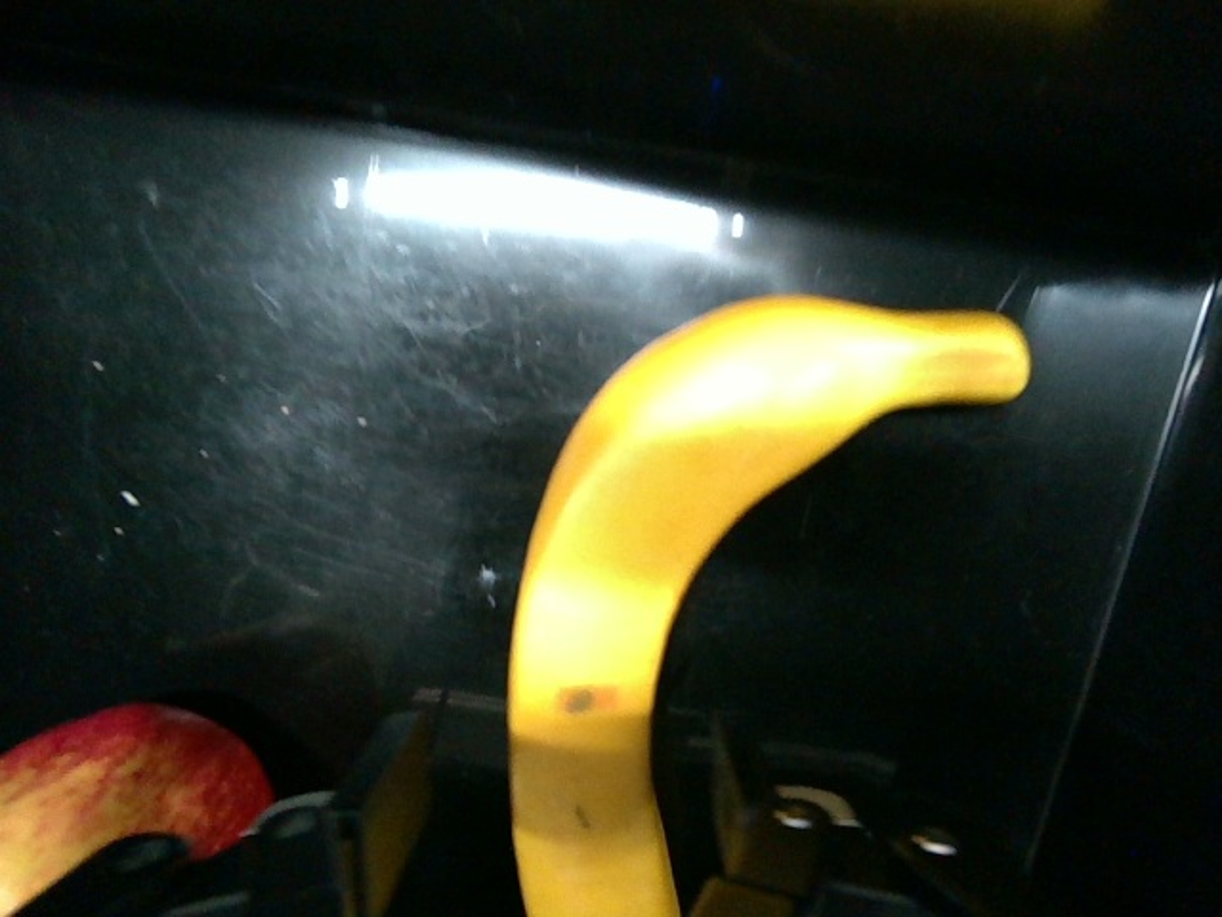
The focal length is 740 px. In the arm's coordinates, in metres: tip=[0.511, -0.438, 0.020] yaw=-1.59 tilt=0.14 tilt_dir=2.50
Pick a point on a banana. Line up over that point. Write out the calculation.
Banana: at (632, 514)
Going straight down, the gripper lands at: (570, 746)
Offset right in the image ≈ 0.015 m
Offset up in the image ≈ 0.055 m
Image right, in the arm's axes = (cos(yaw), sin(yaw)) = (cos(-1.59), sin(-1.59)) = (-0.019, -1.000)
Image up, in the arm's axes = (-sin(yaw), cos(yaw)) = (1.000, -0.019)
Move = offset right * image right + offset up * image up = 0.015 * (-0.019, -1.000) + 0.055 * (1.000, -0.019) = (0.055, -0.016) m
Target = tip + move = (0.511, -0.438) + (0.055, -0.016) = (0.566, -0.454) m
Distance to move = sqrt(0.055^2 + (-0.016)^2) = 0.057 m
Lined up already (within 0.02 m)? 0.057 >= 0.02, so no
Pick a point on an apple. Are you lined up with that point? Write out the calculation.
Apple: at (115, 793)
Going straight down, the gripper lands at: (570, 746)
Offset right in the image ≈ -0.095 m
Offset up in the image ≈ -0.003 m
Image right, in the arm's axes = (cos(yaw), sin(yaw)) = (cos(-1.59), sin(-1.59)) = (-0.019, -1.000)
Image up, in the arm's axes = (-sin(yaw), cos(yaw)) = (1.000, -0.019)
Move = offset right * image right + offset up * image up = -0.095 * (-0.019, -1.000) + (-0.003) * (1.000, -0.019) = (-0.001, 0.095) m
Target = tip + move = (0.511, -0.438) + (-0.001, 0.095) = (0.510, -0.343) m
Distance to move = sqrt((-0.001)^2 + 0.095^2) = 0.095 m
Lined up (within 0.02 m)? 0.095 >= 0.02, so no
